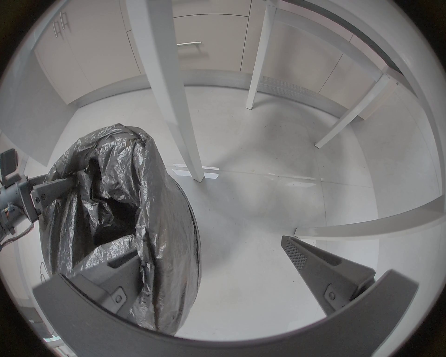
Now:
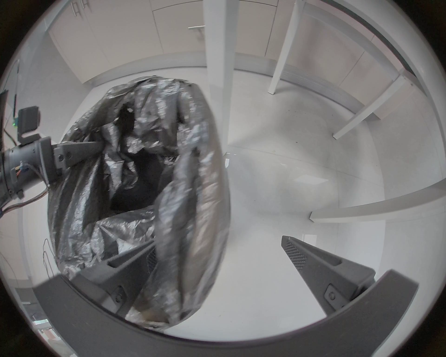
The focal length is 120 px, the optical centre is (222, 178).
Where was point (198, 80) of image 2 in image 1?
hidden
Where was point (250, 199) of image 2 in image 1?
[231, 222]
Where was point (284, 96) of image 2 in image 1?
[262, 109]
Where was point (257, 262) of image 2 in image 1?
[244, 283]
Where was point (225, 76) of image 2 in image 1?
[180, 114]
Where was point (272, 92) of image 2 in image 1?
[250, 106]
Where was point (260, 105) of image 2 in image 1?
[238, 122]
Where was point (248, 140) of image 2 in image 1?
[226, 161]
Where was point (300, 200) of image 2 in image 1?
[283, 217]
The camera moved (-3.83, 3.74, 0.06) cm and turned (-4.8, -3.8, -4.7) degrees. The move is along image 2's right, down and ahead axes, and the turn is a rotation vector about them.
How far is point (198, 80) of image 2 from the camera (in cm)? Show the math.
In image 1: hidden, so can't triangulate
Depth by eye: about 44.0 cm
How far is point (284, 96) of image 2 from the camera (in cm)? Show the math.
In image 1: (262, 109)
Lens distortion: too large to triangulate
Depth by eye: about 41.8 cm
